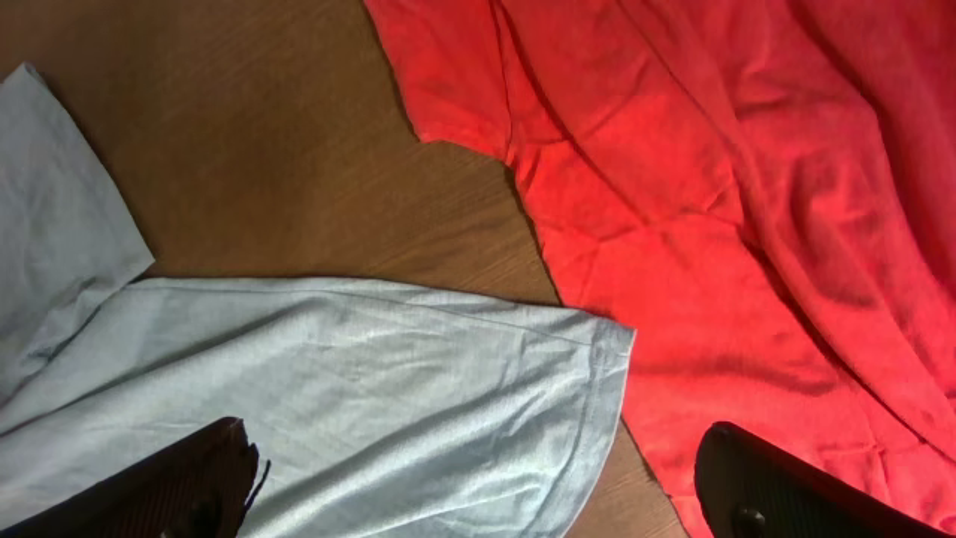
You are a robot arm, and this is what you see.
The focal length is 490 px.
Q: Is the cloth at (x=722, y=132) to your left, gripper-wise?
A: No.
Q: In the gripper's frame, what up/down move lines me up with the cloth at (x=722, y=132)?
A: 2.6 cm up.
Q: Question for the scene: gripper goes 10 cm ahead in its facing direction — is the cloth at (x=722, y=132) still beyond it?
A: Yes.
